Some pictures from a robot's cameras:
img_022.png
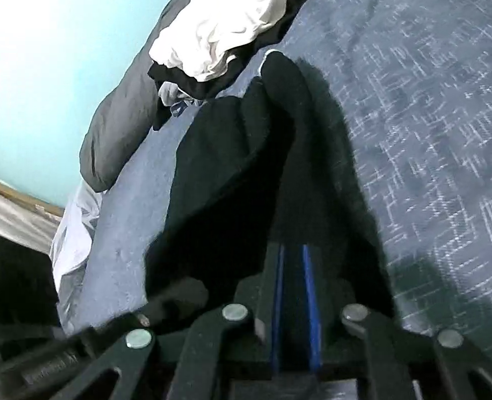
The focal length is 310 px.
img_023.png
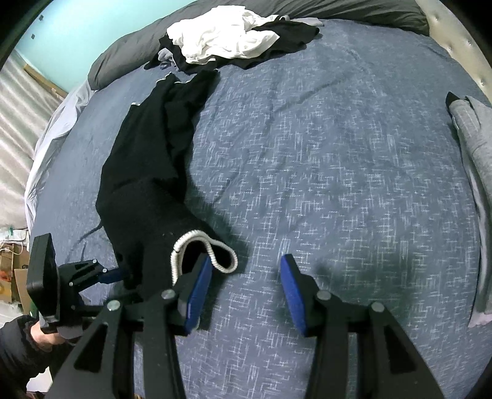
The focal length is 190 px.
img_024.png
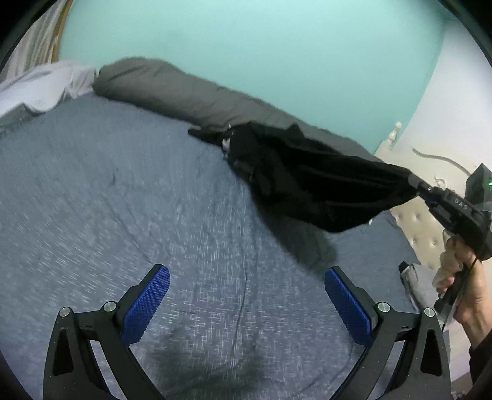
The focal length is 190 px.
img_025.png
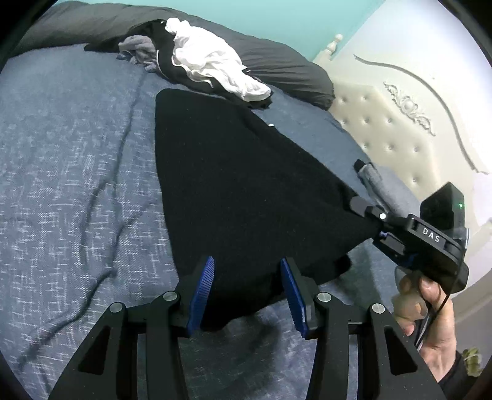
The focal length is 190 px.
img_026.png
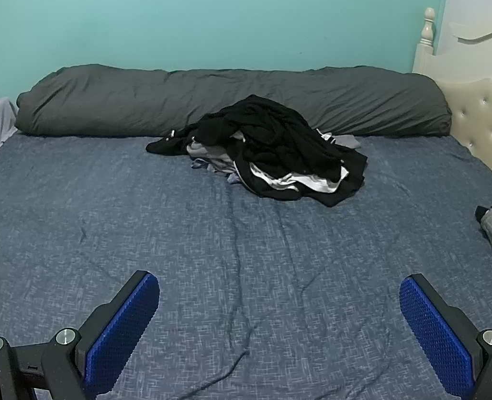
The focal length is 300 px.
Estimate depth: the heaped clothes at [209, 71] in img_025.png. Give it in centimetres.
35.0
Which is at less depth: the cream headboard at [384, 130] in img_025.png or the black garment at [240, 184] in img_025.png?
black garment
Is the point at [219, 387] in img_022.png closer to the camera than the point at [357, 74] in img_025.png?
Yes
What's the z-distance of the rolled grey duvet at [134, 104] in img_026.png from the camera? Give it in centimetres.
95.9
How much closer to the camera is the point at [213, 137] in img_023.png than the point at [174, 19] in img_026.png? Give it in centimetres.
78.9
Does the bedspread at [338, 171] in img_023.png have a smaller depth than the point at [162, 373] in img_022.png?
No
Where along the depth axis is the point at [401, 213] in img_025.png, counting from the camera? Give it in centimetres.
41.0
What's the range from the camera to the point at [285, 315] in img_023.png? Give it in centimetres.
17.0
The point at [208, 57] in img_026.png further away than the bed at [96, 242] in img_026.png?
Yes
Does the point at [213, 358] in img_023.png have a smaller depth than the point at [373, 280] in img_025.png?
Yes
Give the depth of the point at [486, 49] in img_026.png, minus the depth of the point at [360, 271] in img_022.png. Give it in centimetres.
60.1
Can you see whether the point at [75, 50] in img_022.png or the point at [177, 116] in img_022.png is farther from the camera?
point at [75, 50] in img_022.png
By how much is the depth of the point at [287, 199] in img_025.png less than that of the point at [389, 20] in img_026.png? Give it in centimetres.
94.1
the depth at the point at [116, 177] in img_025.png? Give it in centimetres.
14.7
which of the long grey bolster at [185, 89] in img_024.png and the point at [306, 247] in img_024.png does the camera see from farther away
long grey bolster at [185, 89] in img_024.png
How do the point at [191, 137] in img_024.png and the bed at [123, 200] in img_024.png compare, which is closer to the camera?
bed at [123, 200] in img_024.png
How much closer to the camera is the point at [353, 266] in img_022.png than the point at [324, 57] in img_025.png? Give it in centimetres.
73.9
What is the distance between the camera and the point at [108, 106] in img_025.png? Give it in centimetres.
18.9
